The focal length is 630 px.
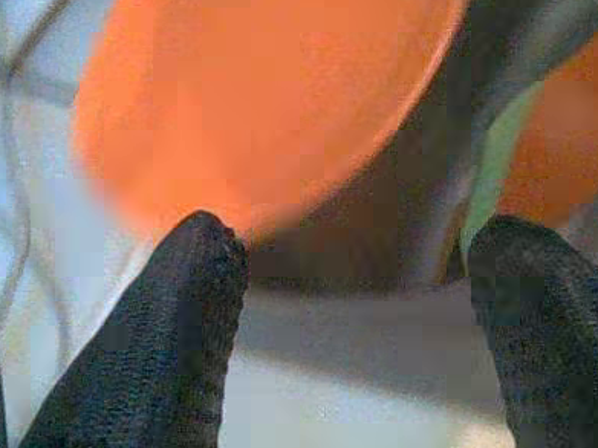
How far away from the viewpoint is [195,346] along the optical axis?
71 millimetres

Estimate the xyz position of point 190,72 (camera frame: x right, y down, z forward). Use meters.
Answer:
(-0.046, -0.063, 0.259)

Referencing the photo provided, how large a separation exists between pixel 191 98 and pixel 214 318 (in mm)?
189

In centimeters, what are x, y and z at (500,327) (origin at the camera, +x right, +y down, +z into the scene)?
(3.0, 1.5, 9.1)

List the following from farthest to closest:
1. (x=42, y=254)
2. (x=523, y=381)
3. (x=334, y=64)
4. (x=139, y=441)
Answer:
(x=42, y=254) > (x=334, y=64) > (x=523, y=381) > (x=139, y=441)

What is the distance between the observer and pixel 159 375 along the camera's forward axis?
2.52 inches

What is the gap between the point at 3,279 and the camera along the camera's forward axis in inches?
18.21

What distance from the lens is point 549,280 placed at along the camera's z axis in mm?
77

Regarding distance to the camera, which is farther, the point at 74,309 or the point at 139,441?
the point at 74,309

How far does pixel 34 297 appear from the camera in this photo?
0.47 metres

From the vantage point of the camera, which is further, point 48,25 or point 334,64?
point 48,25

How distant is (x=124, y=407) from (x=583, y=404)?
4.9 centimetres

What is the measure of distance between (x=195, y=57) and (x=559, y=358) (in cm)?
21.9

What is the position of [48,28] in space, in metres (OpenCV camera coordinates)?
(-0.206, -0.160, 0.501)

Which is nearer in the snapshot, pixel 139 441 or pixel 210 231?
pixel 139 441

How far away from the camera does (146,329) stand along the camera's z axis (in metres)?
0.07

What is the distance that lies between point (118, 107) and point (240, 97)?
2.57 inches

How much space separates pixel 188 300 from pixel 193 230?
17mm

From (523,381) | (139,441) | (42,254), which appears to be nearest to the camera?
(139,441)

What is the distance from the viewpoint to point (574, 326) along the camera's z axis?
0.07 meters

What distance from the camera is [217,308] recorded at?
0.08 metres

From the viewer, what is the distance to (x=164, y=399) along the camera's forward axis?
0.207 ft
